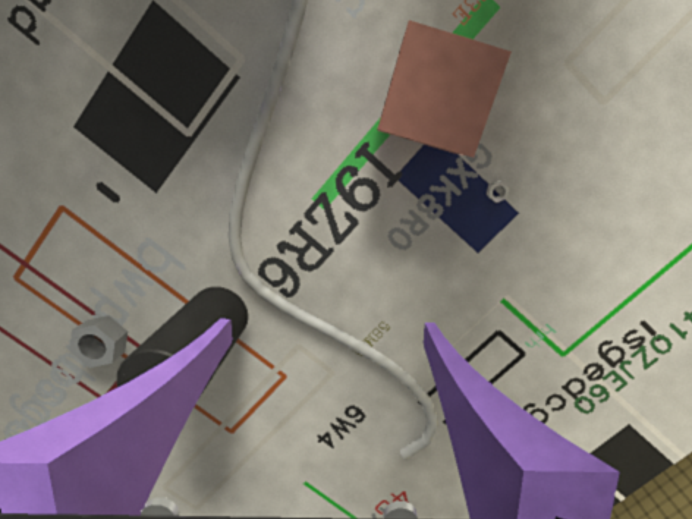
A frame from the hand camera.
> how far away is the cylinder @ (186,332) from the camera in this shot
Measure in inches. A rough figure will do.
7 in
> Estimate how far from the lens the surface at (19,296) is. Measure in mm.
252 mm
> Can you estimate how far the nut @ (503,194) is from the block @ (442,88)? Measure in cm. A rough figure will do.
8 cm
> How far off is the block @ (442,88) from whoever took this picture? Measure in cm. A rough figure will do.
16 cm
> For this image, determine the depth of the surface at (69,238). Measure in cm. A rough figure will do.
24 cm
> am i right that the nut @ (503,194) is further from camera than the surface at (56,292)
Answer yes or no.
no
